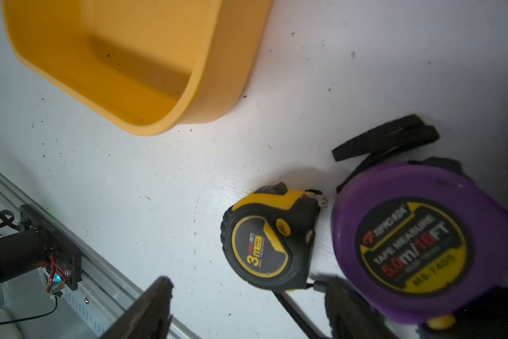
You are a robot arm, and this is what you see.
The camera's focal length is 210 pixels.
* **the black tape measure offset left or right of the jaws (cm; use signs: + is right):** +1.3
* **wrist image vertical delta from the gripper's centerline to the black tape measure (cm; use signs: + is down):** -0.9
